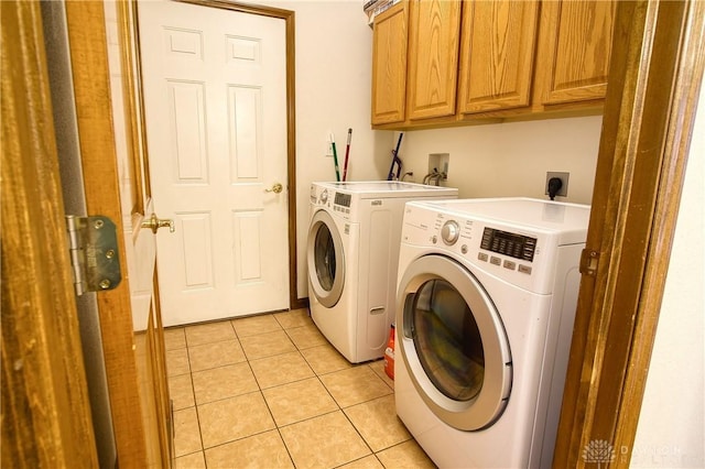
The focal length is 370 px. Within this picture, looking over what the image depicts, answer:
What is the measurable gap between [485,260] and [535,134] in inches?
40.6

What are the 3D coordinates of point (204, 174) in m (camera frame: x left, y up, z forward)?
(0.96, 0.39, 2.41)

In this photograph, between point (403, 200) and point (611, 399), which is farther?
point (403, 200)

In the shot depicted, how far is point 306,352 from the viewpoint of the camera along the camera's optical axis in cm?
224

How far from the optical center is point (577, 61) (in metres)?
1.32

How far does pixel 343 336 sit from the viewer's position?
2111mm

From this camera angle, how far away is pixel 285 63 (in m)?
2.48

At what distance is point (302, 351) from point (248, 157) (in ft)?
4.30

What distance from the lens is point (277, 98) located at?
98.4 inches

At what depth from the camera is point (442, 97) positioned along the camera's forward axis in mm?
1934

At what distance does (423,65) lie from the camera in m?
2.06

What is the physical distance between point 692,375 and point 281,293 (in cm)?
231

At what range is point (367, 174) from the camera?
9.43ft

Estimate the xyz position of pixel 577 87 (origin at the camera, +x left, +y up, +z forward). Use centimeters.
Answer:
(-80, 52, 133)

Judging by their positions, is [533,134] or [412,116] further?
[412,116]

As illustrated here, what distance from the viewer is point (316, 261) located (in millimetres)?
2467

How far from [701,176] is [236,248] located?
7.81 feet

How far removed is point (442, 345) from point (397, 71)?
169 centimetres

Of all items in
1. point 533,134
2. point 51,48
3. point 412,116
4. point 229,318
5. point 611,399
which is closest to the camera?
point 51,48

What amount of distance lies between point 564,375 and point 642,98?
79 cm

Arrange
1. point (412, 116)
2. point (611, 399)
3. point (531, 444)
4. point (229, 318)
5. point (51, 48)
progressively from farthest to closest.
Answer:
point (229, 318) > point (412, 116) > point (531, 444) > point (611, 399) > point (51, 48)

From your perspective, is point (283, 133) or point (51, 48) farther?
point (283, 133)

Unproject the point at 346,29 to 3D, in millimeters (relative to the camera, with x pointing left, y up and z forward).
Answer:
(42, 1432, 2602)
